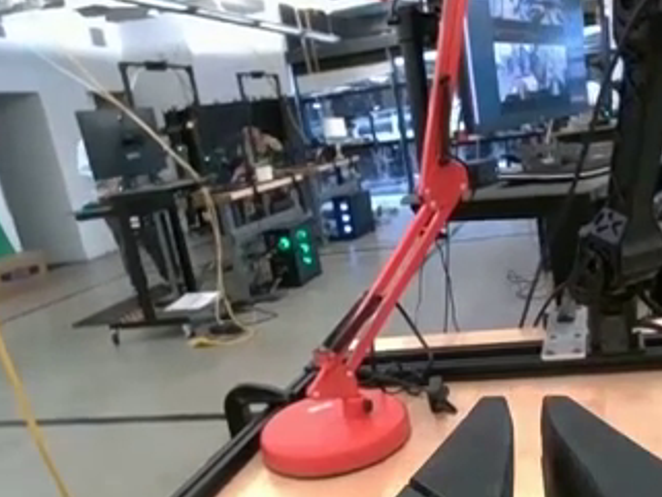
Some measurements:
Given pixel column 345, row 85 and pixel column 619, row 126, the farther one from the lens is pixel column 345, row 85.
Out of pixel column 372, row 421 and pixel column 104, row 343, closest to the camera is pixel column 372, row 421.
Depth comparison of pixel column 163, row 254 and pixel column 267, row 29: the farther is pixel column 267, row 29.
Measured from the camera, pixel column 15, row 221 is 6.22 m away.
